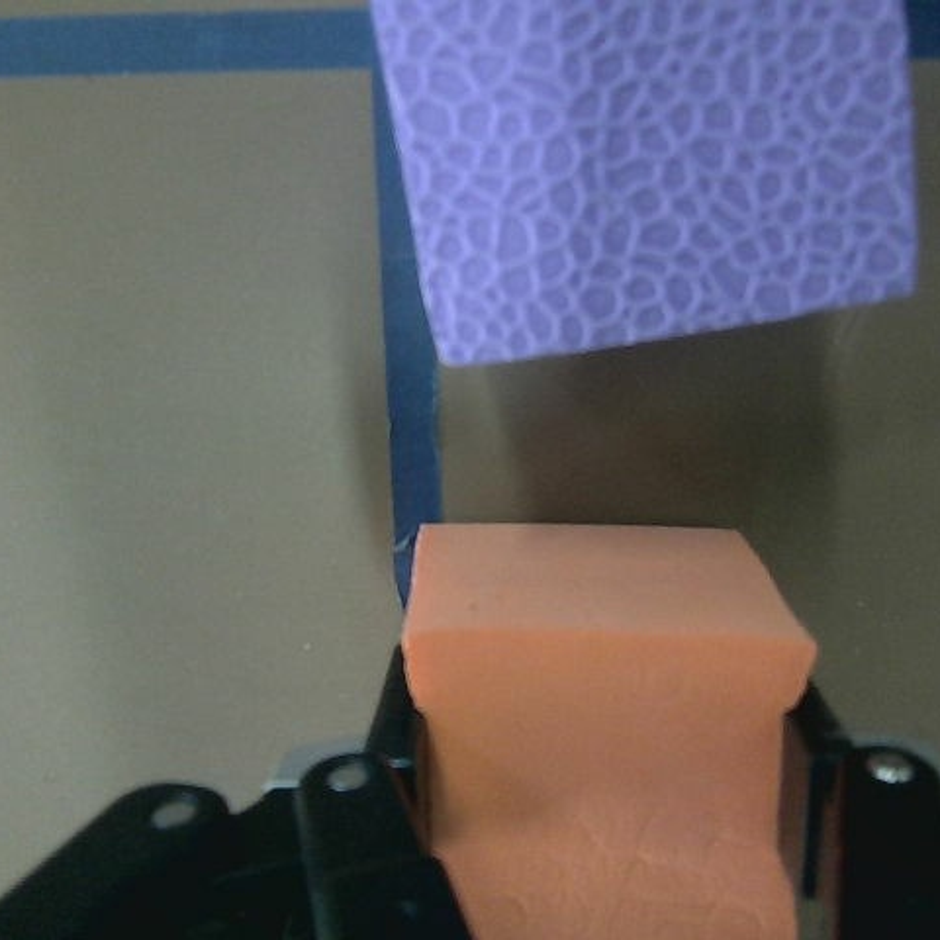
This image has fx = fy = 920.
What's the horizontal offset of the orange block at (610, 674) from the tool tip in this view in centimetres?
right by 0.1 cm
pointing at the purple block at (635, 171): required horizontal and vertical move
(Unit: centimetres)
right by 0.2 cm, then up by 8.2 cm
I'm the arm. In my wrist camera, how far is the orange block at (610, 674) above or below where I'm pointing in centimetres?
up by 1.4 cm
